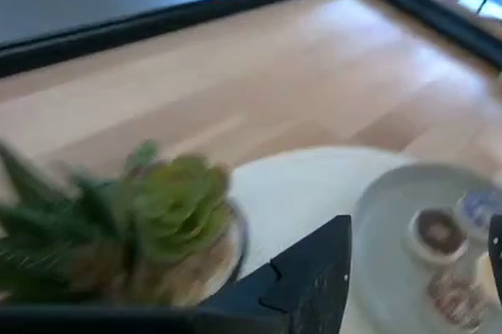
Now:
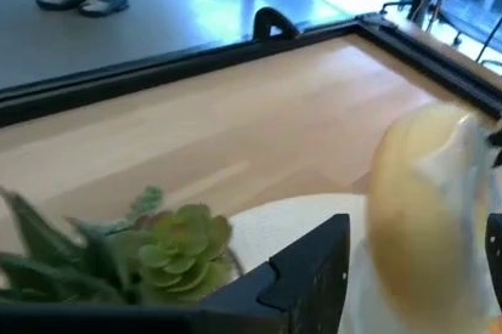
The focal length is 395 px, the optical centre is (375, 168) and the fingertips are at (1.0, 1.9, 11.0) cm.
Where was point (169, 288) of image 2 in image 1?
[168, 237]
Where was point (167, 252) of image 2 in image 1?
[164, 202]
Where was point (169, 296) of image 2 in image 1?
[169, 245]
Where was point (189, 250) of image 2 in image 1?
[187, 200]
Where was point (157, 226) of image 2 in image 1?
[153, 176]
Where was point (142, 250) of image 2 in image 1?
[138, 201]
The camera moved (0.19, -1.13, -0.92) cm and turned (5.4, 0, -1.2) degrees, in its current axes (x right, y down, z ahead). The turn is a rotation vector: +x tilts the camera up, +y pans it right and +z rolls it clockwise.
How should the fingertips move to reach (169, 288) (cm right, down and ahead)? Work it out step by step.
Match in image 1: (168, 237)
Lens distortion: small, but the parallax is too slight for a reliable depth
Depth ≈ 21.6 cm
Right of the camera = (x − centre x) × depth ÷ focal length = (169 − 375) × 21.6 ÷ 395 = -11.3 cm
Down from the camera = (y − centre y) × depth ÷ focal length = (288 − 168) × 21.6 ÷ 395 = 6.6 cm
Offset = (right, down, depth) − fingertips = (-11.3, 6.6, 21.6) − (1.0, 1.9, 11.0) = (-12.3, 4.7, 10.6) cm
Would closing now pinch that exact spot? no
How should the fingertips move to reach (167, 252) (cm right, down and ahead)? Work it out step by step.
Match in image 1: (164, 202)
Lens distortion: small
With the camera's turn undone = (164, 202) rotated by (-5.4, 0, 1.2) degrees = (160, 235)
Disparity in y = 235 − 252 = -17 px
Pixels from centre = 235 − 168 = 67 px
Depth = (focal length × move down − pixels from centre × move ahead) ÷ disparity = (395 × (-1.13) − 67 × (-0.92)) ÷ (-17) = (-446.35 − (-61.64)) ÷ (-17) = -384.71 ÷ (-17) = 22.6 cm
Right of the camera = (x − centre x) × depth ÷ focal length = (167 − 375) × 22.6 ÷ 395 = -11.9 cm
Down from the camera = (y − centre y) × depth ÷ focal length = (252 − 168) × 22.6 ÷ 395 = 4.8 cm
Offset = (right, down, depth) − fingertips = (-11.9, 4.8, 22.6) − (1.0, 1.9, 11.0) = (-12.9, 2.9, 11.6) cm
Would closing now pinch that exact spot? no
